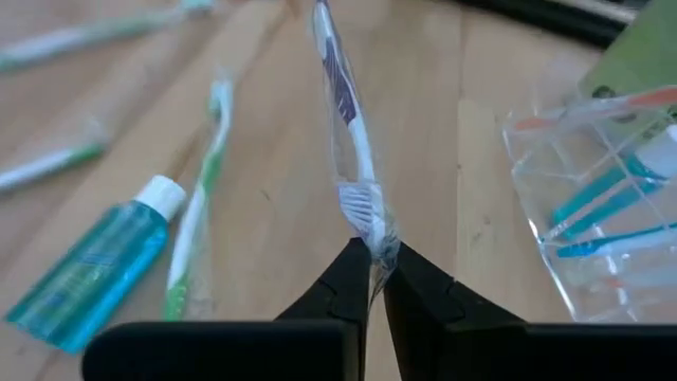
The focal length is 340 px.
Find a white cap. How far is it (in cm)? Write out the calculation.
Pixel: (161, 195)
Endpoints: (146, 185), (179, 207)
Apparent size = √((179 - 146)² + (207 - 185)²) = 40 px
Real size ≈ 2.2 cm
Depth = focal length × real size / apparent size = 340 × 2.2 / 40 = 18.7 cm
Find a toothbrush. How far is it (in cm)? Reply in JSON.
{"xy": [222, 88], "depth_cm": 27.3}
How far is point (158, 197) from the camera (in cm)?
18.8
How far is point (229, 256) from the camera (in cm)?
19.6
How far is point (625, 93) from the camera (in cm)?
29.8
